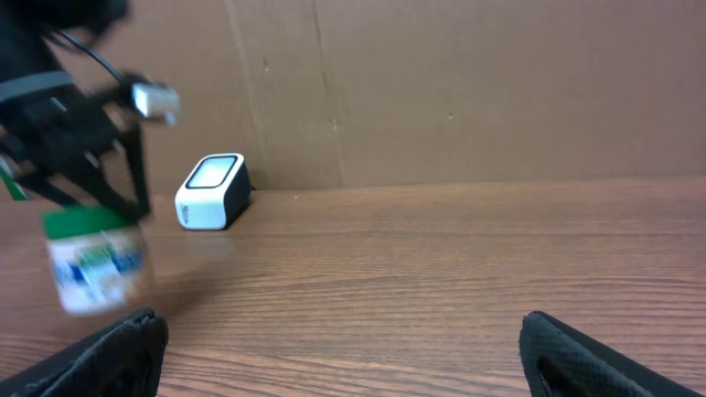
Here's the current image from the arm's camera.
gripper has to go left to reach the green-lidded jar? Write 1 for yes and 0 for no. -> 1
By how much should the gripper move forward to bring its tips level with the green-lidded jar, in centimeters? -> roughly 14.9 centimetres
